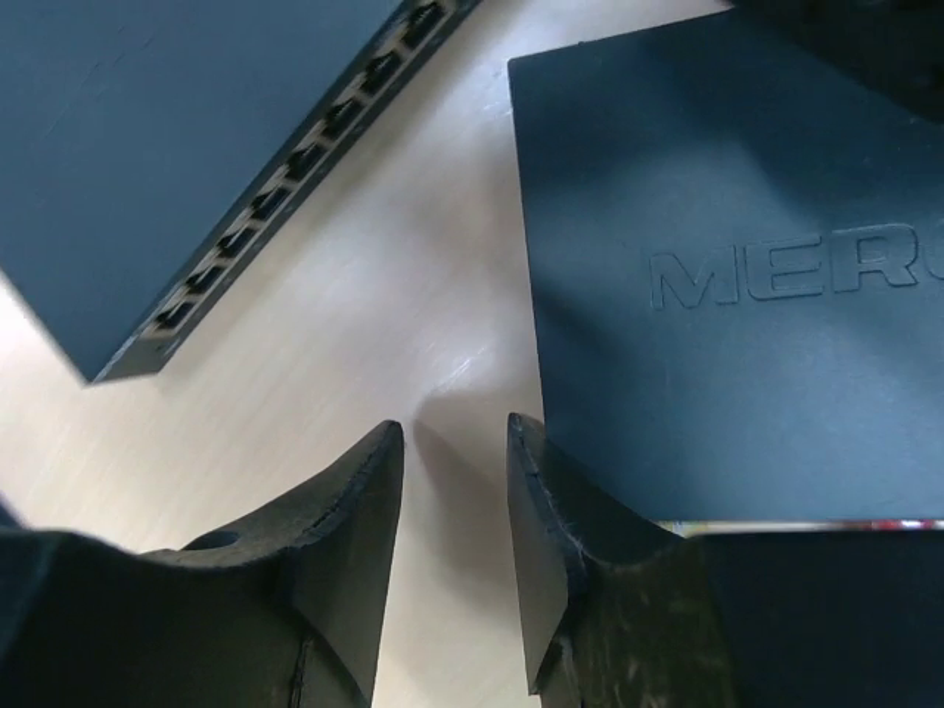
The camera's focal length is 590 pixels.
The separation between the fingertips and the black network switch at (174, 126) measures 10 cm.
